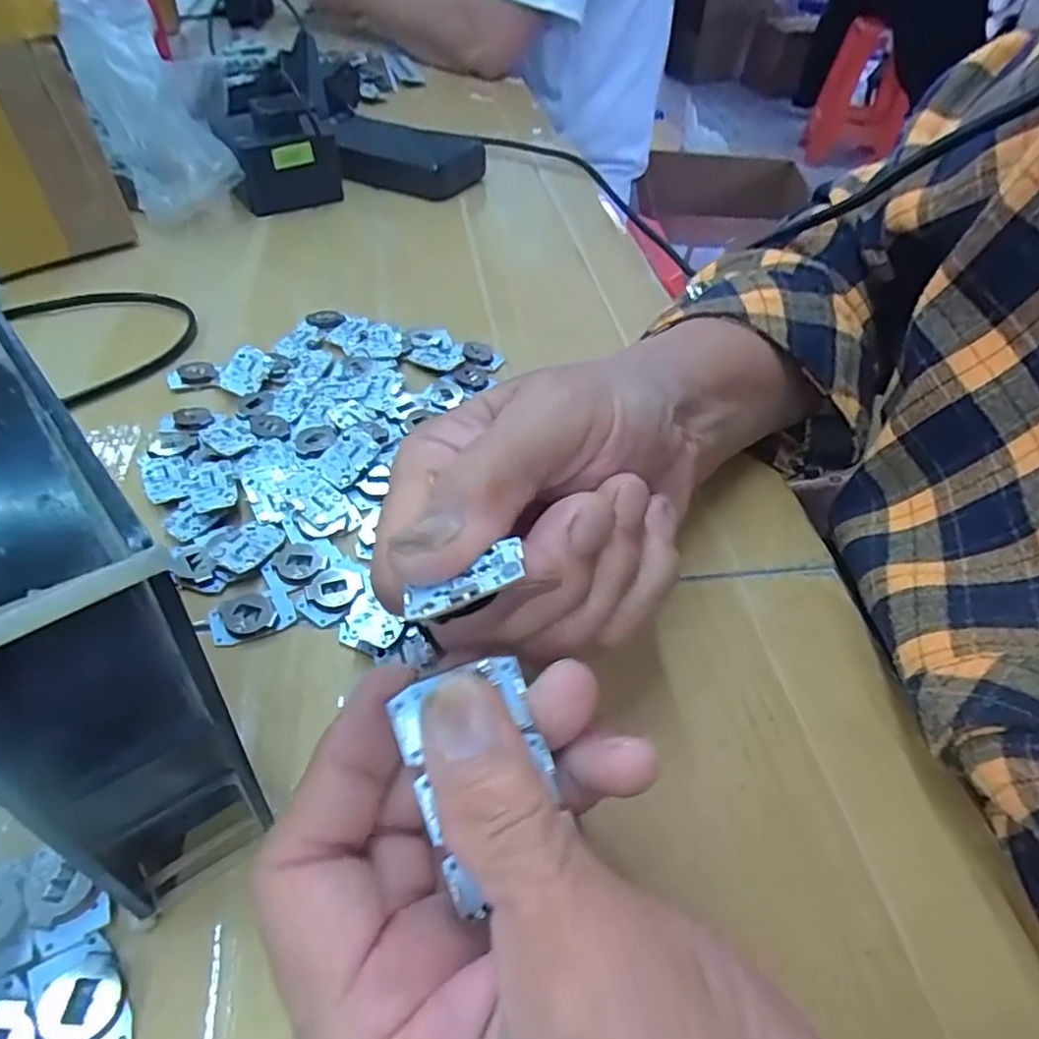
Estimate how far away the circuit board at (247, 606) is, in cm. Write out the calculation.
Edges: (214, 644), (289, 589)
Actual size ≈ 3.5 cm
Size in pixels = √((289 − 214)² + (644 − 589)²) = 93 px
Focal length ≈ 620 px
Depth = focal length × actual size ÷ size in pixels = 620 × 3.5 ÷ 93 = 23.3 cm
